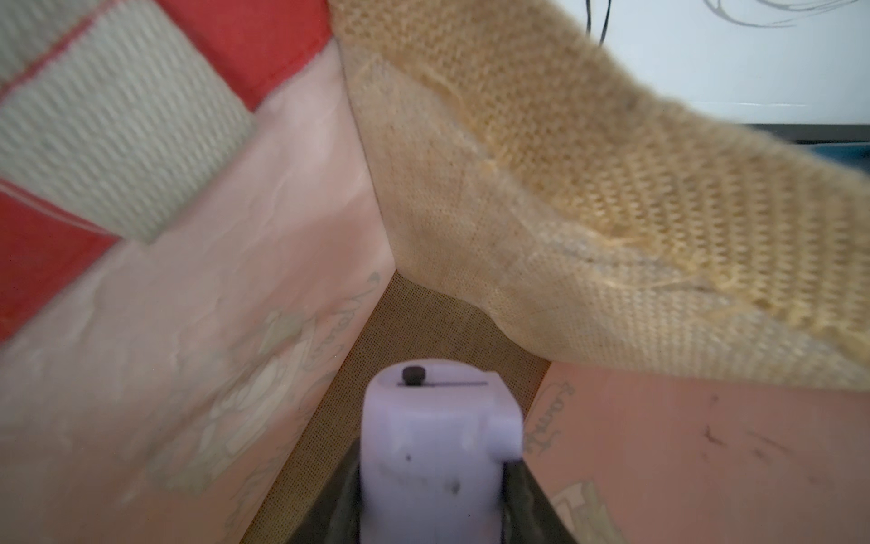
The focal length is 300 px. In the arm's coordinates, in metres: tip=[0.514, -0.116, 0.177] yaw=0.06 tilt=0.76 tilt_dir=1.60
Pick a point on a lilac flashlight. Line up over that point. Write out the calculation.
Lilac flashlight: pixel (437, 424)
Spot straight below the gripper: (432, 447)
Gap right in the image ≈ 0.001 m
Gap up in the image ≈ 0.010 m
Image right, in the arm's axes = (cos(yaw), sin(yaw)) = (cos(0.06), sin(0.06)) = (0.998, 0.060)
Image up, in the arm's axes = (-sin(yaw), cos(yaw)) = (-0.060, 0.998)
Move = gap right × image right + gap up × image up = 0.001 × (0.998, 0.060) + 0.010 × (-0.060, 0.998) = (0.000, 0.010) m
Target = tip + move = (0.514, -0.116) + (0.000, 0.010) = (0.514, -0.106) m
Length of the move = √(0.000² + 0.010²) = 0.010 m
Lined up already (within 0.02 m)? 0.010 < 0.02, so yes
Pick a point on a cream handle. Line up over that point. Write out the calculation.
Cream handle: pixel (108, 136)
Spot straight below the gripper: (432, 447)
Gap right in the image ≈ -0.063 m
Gap up in the image ≈ 0.062 m
Image right, in the arm's axes = (cos(yaw), sin(yaw)) = (cos(0.06), sin(0.06)) = (0.998, 0.060)
Image up, in the arm's axes = (-sin(yaw), cos(yaw)) = (-0.060, 0.998)
Move = gap right × image right + gap up × image up = -0.063 × (0.998, 0.060) + 0.062 × (-0.060, 0.998) = (-0.067, 0.058) m
Target = tip + move = (0.514, -0.116) + (-0.067, 0.058) = (0.447, -0.058) m
Length of the move = √((-0.067)² + 0.058²) = 0.089 m
Lined up already (within 0.02 m)? 0.089 ≥ 0.02, so no
